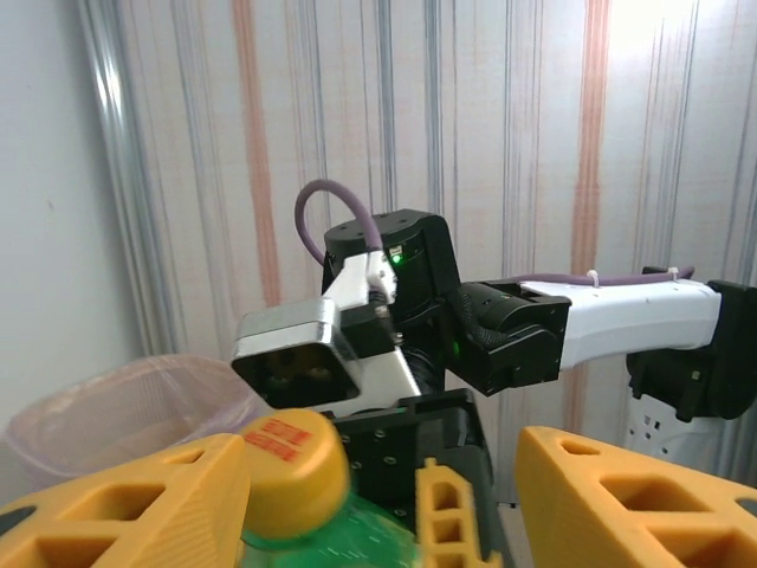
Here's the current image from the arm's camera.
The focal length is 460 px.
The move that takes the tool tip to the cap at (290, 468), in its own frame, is 20 mm left, 12 mm down and 6 mm forward.
